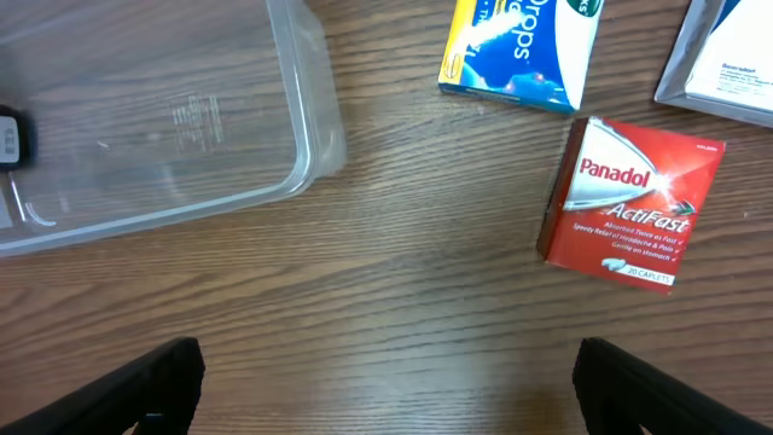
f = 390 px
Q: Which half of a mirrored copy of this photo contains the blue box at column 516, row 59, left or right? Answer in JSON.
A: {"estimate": "left"}
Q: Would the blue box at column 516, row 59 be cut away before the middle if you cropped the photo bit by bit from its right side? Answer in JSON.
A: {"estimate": "yes"}
